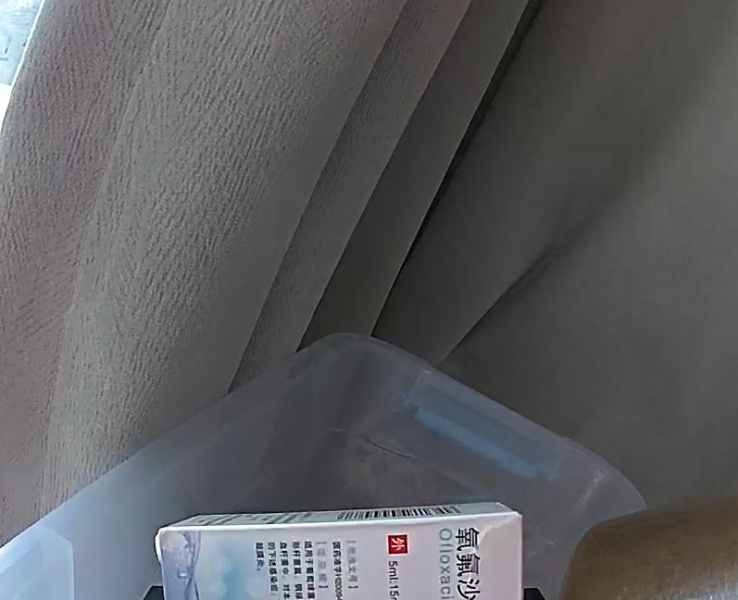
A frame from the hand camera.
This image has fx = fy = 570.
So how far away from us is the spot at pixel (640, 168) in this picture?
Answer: About 41.7 cm
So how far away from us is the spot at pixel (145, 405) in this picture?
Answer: About 17.2 cm
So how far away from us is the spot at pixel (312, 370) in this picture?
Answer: About 30.8 cm
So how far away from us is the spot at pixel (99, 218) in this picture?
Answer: About 14.9 cm
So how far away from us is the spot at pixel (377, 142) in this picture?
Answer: About 23.5 cm
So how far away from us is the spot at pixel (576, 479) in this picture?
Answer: About 31.7 cm
